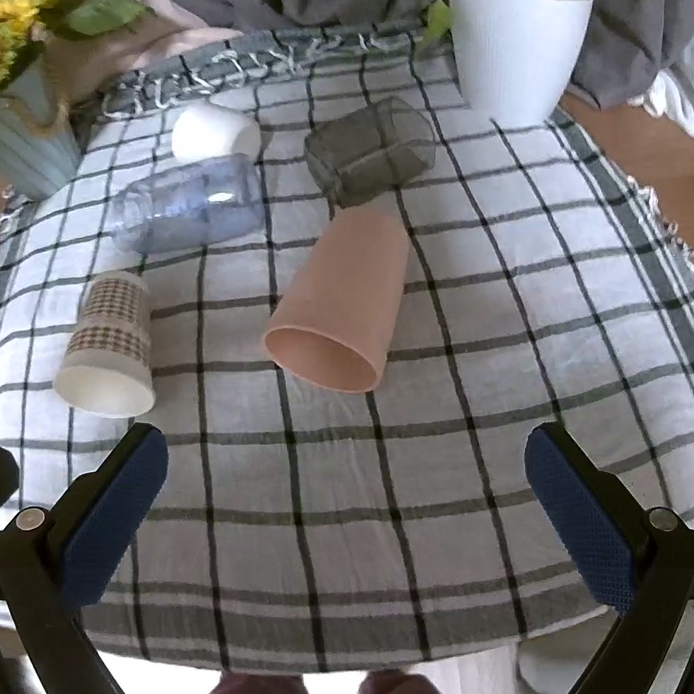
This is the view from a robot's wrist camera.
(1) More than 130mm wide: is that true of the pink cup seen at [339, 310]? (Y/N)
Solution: N
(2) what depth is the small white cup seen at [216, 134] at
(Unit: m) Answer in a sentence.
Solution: The small white cup seen at [216, 134] appears at a camera distance of 0.352m.
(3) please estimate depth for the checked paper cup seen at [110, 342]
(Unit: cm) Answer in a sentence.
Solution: The checked paper cup seen at [110, 342] lies at roughly 25.1cm from the camera.
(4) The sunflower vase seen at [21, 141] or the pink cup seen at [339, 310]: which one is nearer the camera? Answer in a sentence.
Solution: Between the pink cup seen at [339, 310] and the sunflower vase seen at [21, 141], the nearer to the camera turns out to be the pink cup.
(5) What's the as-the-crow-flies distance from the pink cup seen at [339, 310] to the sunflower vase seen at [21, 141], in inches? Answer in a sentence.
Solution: Between the pink cup seen at [339, 310] and the sunflower vase seen at [21, 141], the distance is 16.2in.
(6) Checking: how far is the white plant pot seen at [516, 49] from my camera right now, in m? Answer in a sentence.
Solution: In camera coordinates, the white plant pot seen at [516, 49] has a depth of 0.316m.
